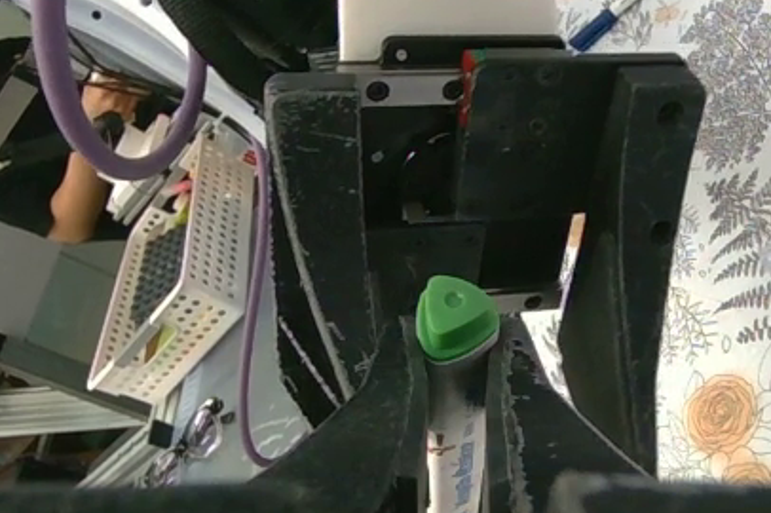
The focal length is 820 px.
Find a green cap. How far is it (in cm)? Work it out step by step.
Pixel: (458, 318)
Opposite edges: (416, 318), (498, 318)
Span in pixels = 498 - 416 = 82 px
Actual span ≈ 1.3 cm
Distance from the camera = focal length × actual span / span in pixels = 820 × 1.3 / 82 = 13.0 cm
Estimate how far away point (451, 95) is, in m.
0.209
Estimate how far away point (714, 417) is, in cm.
39.7
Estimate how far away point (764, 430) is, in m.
0.374
